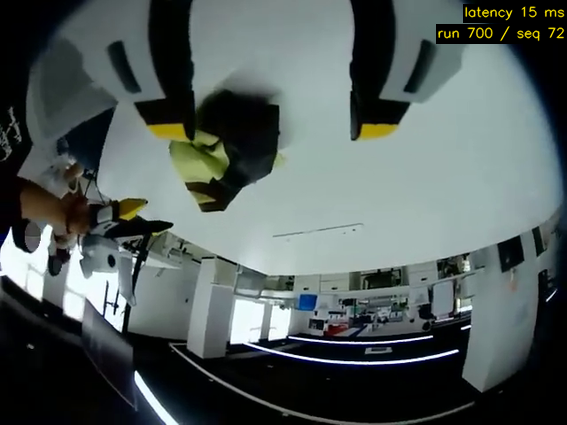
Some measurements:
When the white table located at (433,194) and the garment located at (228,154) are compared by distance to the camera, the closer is the garment.
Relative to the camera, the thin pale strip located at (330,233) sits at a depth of 55 cm.
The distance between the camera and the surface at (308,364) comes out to 418 cm.
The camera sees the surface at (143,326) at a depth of 328 cm.
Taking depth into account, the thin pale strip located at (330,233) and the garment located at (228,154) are 42 cm apart.
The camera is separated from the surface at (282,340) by 635 cm.
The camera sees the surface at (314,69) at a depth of 16 cm.
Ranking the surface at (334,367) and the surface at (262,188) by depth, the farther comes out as the surface at (334,367).
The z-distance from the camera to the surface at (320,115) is 22 cm.
